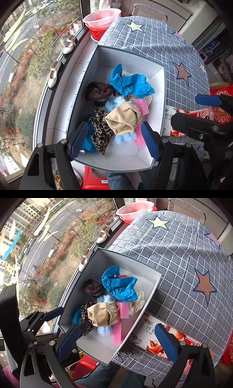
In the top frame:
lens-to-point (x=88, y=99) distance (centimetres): 20.5
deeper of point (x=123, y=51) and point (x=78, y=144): point (x=123, y=51)
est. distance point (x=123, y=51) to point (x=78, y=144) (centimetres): 22.8
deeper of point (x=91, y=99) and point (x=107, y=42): point (x=107, y=42)
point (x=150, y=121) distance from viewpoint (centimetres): 23.6
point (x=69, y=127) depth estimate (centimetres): 15.5
